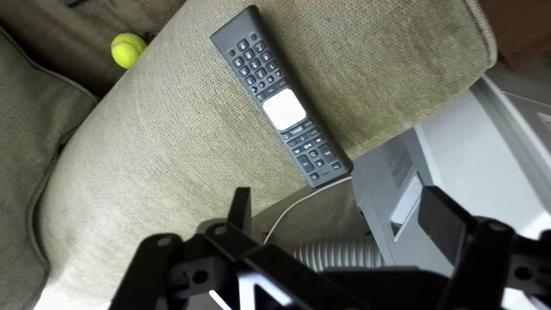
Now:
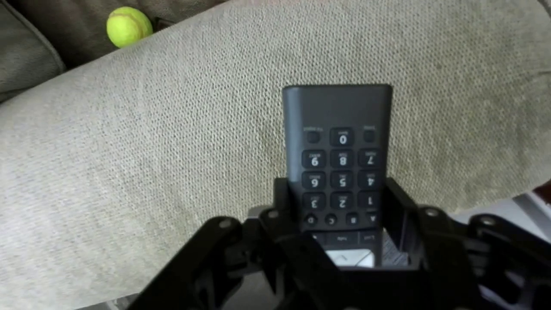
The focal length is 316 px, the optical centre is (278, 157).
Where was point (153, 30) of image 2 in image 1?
[146, 44]
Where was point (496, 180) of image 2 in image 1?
[421, 92]
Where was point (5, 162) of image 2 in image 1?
[82, 182]
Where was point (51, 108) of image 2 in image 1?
[94, 138]
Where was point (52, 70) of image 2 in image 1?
[89, 105]
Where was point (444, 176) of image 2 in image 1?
[372, 103]
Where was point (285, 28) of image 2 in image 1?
[212, 28]
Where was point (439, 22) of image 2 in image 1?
out of view
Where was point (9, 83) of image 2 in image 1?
[67, 126]
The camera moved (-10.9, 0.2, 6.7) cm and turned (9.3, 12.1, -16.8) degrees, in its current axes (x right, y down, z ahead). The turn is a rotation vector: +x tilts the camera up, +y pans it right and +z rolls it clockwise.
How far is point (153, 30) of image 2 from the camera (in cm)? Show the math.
In image 1: (146, 44)
Lens distortion: small
Corrected for the turn = (146, 44) rotated by (-9.3, -12.1, 16.8) degrees = (105, 46)
Shift in x = 105 − 153 = -48 px
Pixels from centre = 105 − 278 = -173 px
Depth = (focal length × move right − pixels from centre × move ahead) / shift = (316 × (-10.9) − (-173) × 6.7) / (-48) = (-3444.4 − (-1159.1)) / (-48) = -2285.3 / (-48) = 47.6 cm
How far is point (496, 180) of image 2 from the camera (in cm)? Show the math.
In image 1: (421, 92)
Lens distortion: small
Corrected for the turn = (421, 92) rotated by (-9.3, -12.1, 16.8) degrees = (351, 177)
Shift in x = 351 − 496 = -145 px
Pixels from centre = 351 − 278 = 73 px
Depth = (focal length × move right − pixels from centre × move ahead) / shift = (316 × (-10.9) − 73 × 6.7) / (-145) = (-3444.4 − 489.1) / (-145) = -3933.5 / (-145) = 27.1 cm
